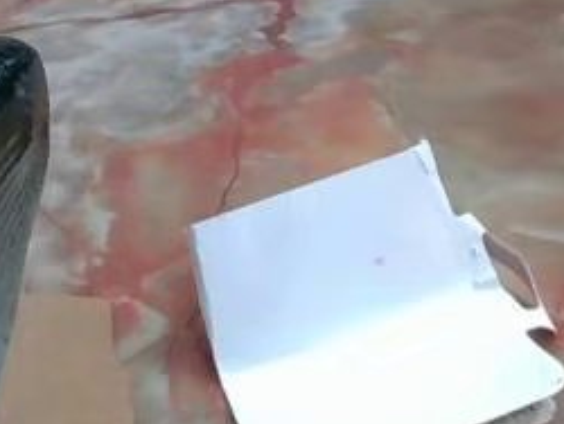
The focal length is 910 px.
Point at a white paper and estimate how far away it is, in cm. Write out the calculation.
Pixel: (366, 328)
Edge pixels: (220, 379), (526, 270)
Span in the image = √((526 - 220)² + (379 - 270)²) = 325 px
Real span ≈ 10.6 cm
Distance from the camera = focal length · real span / span in the image = 910 · 10.6 / 325 = 29.7 cm
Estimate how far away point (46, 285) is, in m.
0.337
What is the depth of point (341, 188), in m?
0.291
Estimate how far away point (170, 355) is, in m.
0.294
